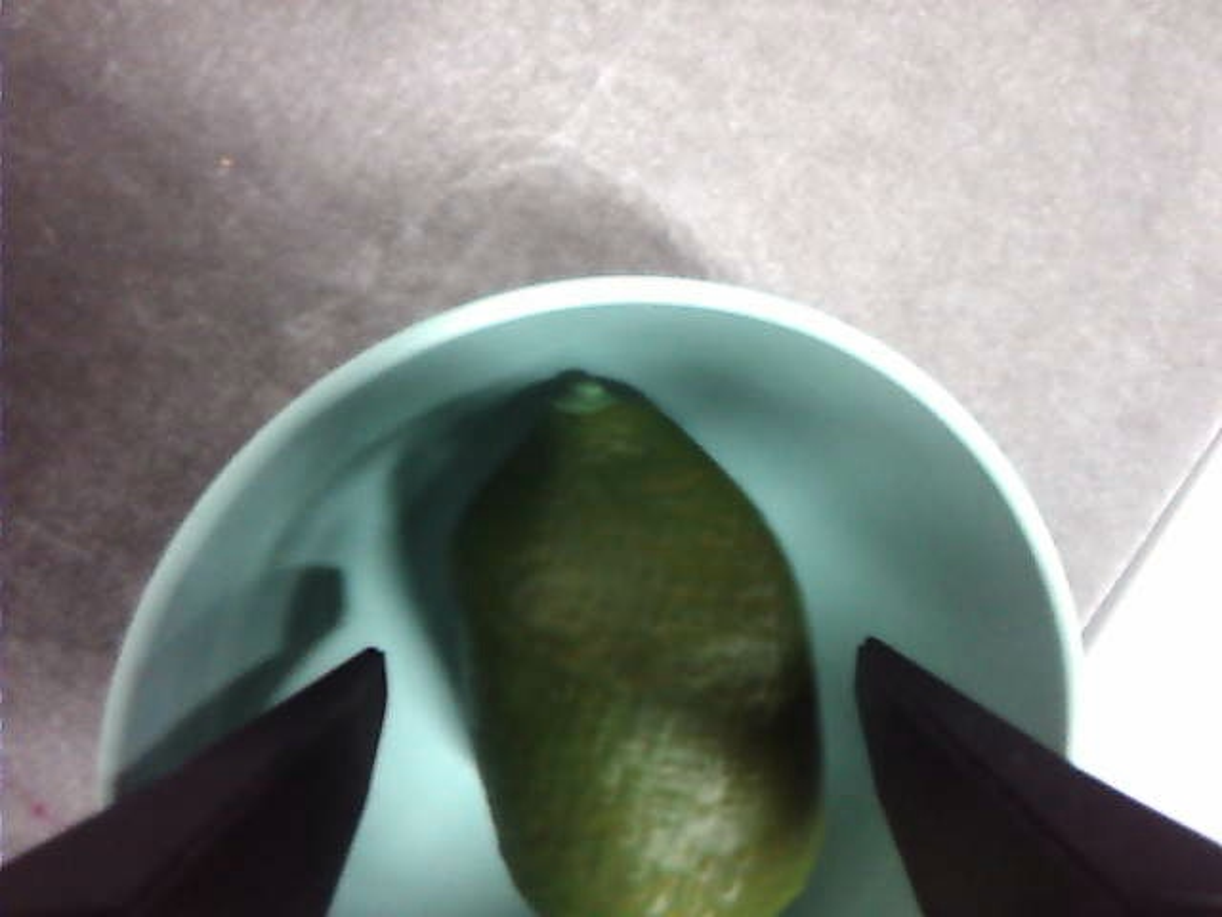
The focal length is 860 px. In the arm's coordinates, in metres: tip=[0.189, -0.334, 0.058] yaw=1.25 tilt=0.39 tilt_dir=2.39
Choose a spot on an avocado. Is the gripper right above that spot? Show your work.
Avocado: pixel (640, 652)
Spot straight below the gripper: (632, 668)
Gap right in the picture: about -0.002 m
Gap up in the picture: about 0.007 m
Picture right, in the arm's axes = (cos(yaw), sin(yaw)) = (cos(1.25), sin(1.25)) = (0.315, 0.949)
Picture up, in the arm's axes = (-sin(yaw), cos(yaw)) = (-0.949, 0.315)
Move = gap right * picture right + gap up * picture up = -0.002 * (0.315, 0.949) + 0.007 * (-0.949, 0.315) = (-0.007, 0.000) m
New position = tip + move = (0.189, -0.334) + (-0.007, 0.000) = (0.182, -0.334) m
Distance to move = sqrt((-0.007)^2 + 0.000^2) = 0.007 m
Lined up (within 0.02 m)? 0.007 < 0.02, so yes
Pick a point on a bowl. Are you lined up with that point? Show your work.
Bowl: pixel (898, 518)
Spot straight below the gripper: (632, 668)
Gap right in the picture: about 0.042 m
Gap up in the picture: about 0.020 m
Picture right, in the arm's axes = (cos(yaw), sin(yaw)) = (cos(1.25), sin(1.25)) = (0.315, 0.949)
Picture up, in the arm's axes = (-sin(yaw), cos(yaw)) = (-0.949, 0.315)
Move = gap right * picture right + gap up * picture up = 0.042 * (0.315, 0.949) + 0.020 * (-0.949, 0.315) = (-0.006, 0.046) m
New position = tip + move = (0.189, -0.334) + (-0.006, 0.046) = (0.183, -0.288) m
Distance to move = sqrt((-0.006)^2 + 0.046^2) = 0.046 m
Lined up (within 0.02 m)? 0.046 >= 0.02, so no
